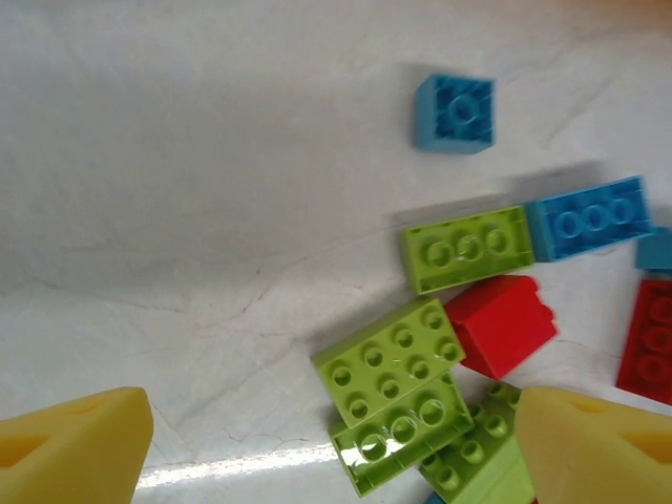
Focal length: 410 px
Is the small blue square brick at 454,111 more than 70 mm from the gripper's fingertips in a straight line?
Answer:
yes
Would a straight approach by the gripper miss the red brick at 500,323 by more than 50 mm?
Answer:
yes
